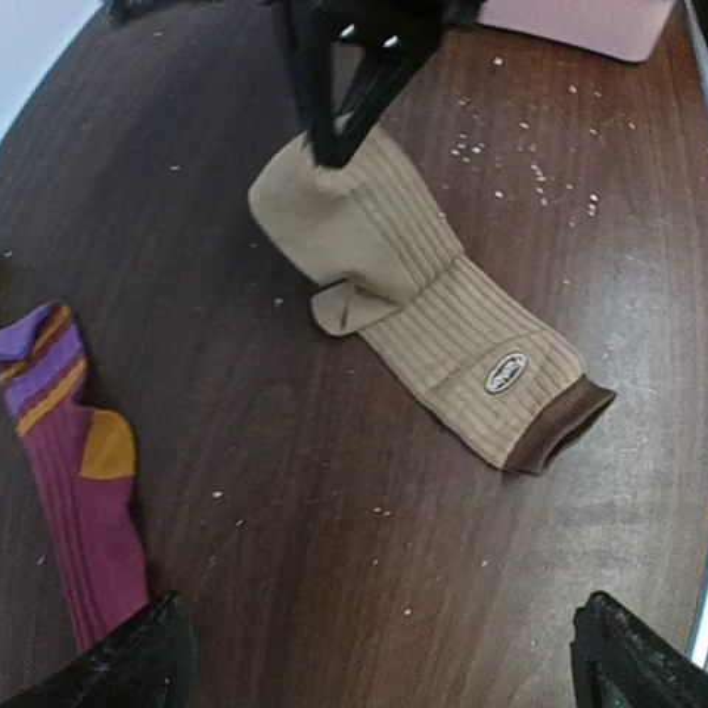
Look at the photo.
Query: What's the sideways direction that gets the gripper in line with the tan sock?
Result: left
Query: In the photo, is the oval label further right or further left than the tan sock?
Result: right
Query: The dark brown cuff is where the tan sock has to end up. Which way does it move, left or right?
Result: right
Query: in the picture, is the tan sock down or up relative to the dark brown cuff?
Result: up
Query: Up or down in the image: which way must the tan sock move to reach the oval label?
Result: down
